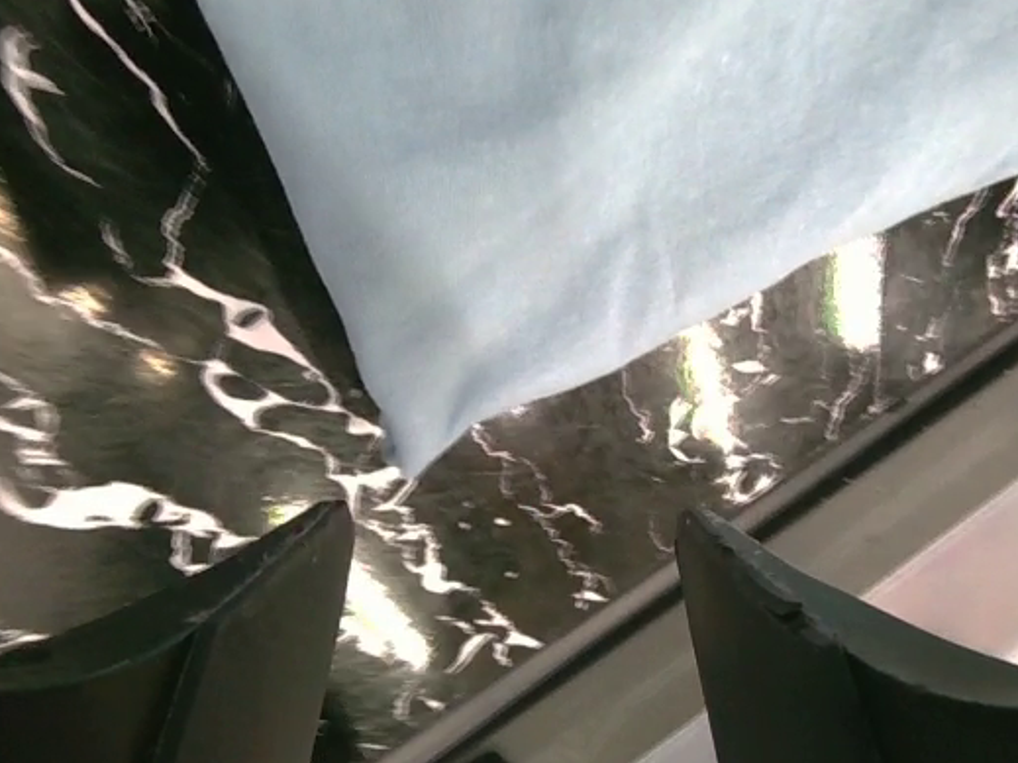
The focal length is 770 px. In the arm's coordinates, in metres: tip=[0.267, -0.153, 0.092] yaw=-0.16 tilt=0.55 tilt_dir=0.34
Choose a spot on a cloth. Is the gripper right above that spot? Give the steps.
Cloth: at (552, 150)
Where the gripper would land: (418, 397)
Error right in the picture ~ 0.038 m
Error up in the picture ~ 0.052 m
Picture right, in the arm's axes = (cos(yaw), sin(yaw)) = (cos(-0.16), sin(-0.16)) = (0.987, -0.159)
Picture up, in the arm's axes = (-sin(yaw), cos(yaw)) = (0.159, 0.987)
Move = error right * picture right + error up * picture up = 0.038 * (0.987, -0.159) + 0.052 * (0.159, 0.987) = (0.046, 0.045) m
Target = tip + move = (0.267, -0.153) + (0.046, 0.045) = (0.313, -0.108) m
Length of the move = sqrt(0.046**2 + 0.045**2) = 0.064 m
Lined up (within 0.02 m)? 0.064 >= 0.02, so no
